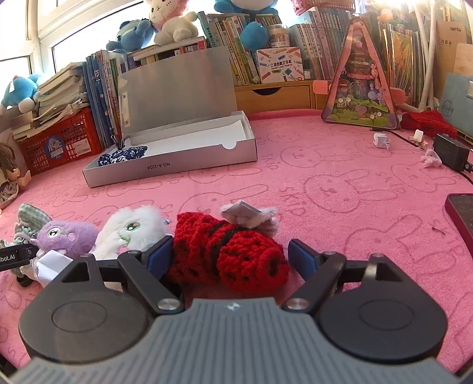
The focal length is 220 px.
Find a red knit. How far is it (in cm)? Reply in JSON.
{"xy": [225, 251], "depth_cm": 11.2}
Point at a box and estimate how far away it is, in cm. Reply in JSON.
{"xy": [174, 168], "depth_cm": 31.8}
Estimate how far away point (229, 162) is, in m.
0.317
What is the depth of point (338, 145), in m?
0.334
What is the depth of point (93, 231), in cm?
18.2
